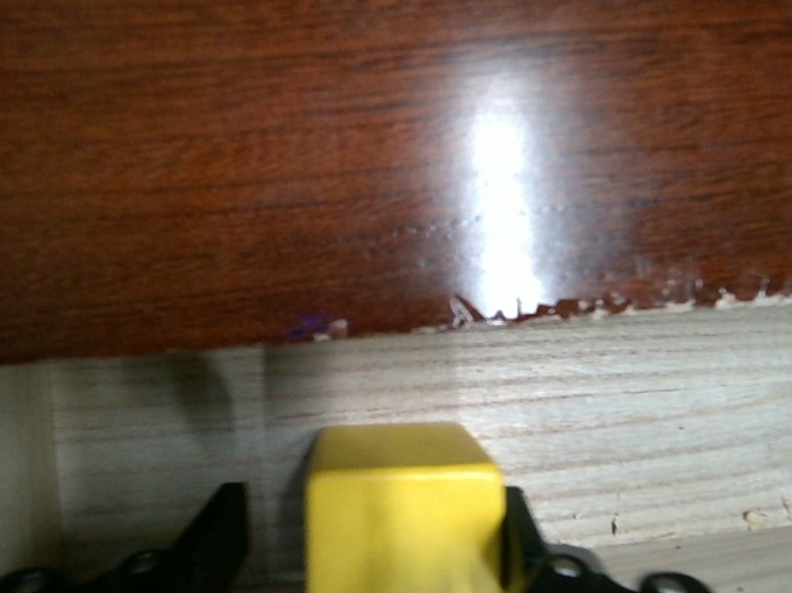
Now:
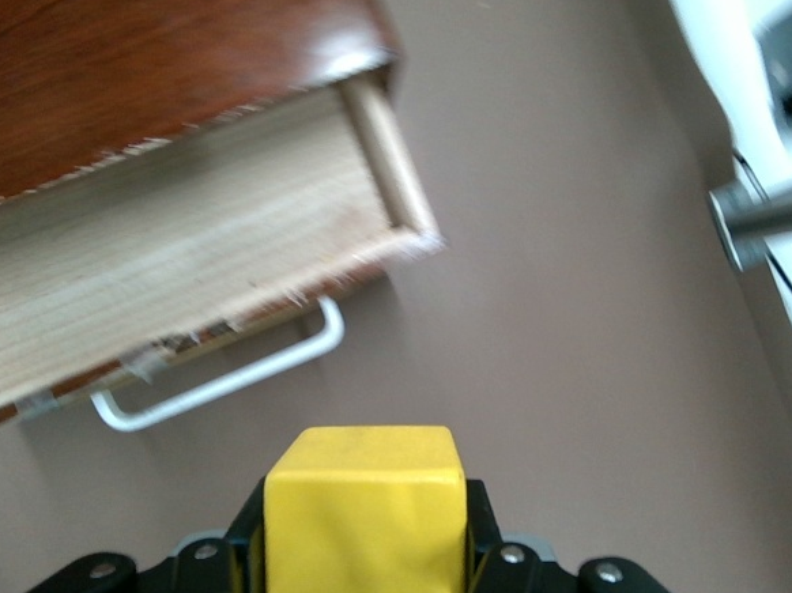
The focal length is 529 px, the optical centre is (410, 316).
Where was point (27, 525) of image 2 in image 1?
out of view
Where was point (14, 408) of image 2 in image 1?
out of view
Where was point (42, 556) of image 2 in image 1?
out of view
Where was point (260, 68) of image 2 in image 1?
out of view
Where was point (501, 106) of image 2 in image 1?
out of view
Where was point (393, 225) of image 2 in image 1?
out of view
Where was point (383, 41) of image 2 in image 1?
out of view
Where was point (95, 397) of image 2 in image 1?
out of view
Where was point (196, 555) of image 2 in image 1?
on the gripper
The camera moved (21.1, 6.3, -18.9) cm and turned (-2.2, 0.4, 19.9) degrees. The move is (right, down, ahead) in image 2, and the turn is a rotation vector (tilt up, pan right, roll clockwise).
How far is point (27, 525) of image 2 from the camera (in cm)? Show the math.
In image 1: out of view, so can't triangulate
Depth ≈ 48.1 cm
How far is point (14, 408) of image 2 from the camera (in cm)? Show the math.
In image 1: out of view, so can't triangulate
Depth ≈ 29.9 cm
